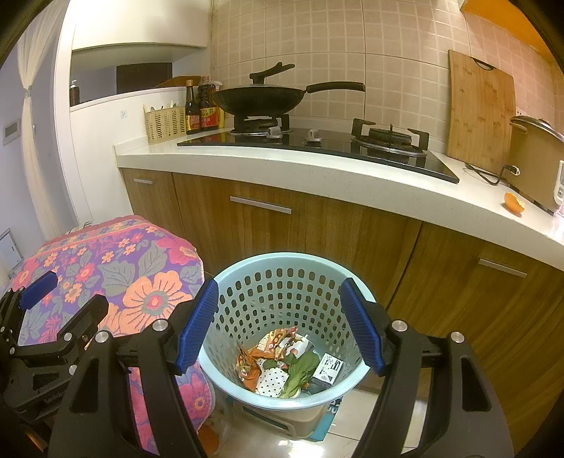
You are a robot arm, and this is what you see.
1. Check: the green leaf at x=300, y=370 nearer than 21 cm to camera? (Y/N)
N
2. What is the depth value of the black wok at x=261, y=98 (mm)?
The camera is 546 mm from the black wok at x=261, y=98.
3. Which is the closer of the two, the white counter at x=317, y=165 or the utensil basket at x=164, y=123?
The white counter is the nearer one.
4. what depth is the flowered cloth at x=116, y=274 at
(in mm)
The depth is 259 mm.
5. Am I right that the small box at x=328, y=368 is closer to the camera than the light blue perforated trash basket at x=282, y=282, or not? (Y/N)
Y
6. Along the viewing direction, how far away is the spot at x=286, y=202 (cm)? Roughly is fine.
41 cm.
